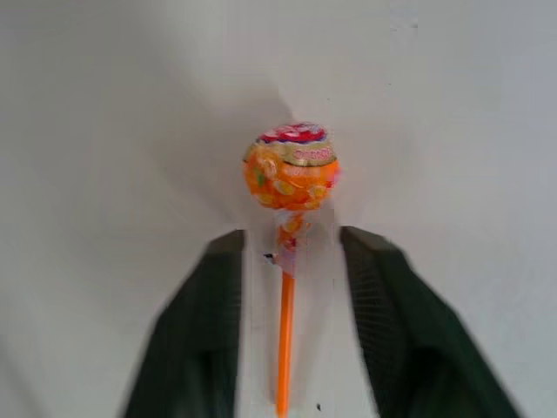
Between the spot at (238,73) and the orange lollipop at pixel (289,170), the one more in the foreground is the orange lollipop at pixel (289,170).
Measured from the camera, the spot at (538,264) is 4.4 inches away.
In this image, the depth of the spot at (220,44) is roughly 4.3 inches.
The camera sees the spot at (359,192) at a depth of 4.3 inches.
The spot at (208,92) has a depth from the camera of 4.3 inches.
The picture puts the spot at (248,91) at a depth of 4.3 inches.
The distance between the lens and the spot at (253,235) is 4.4 inches.
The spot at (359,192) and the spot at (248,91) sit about 1.9 inches from each other.
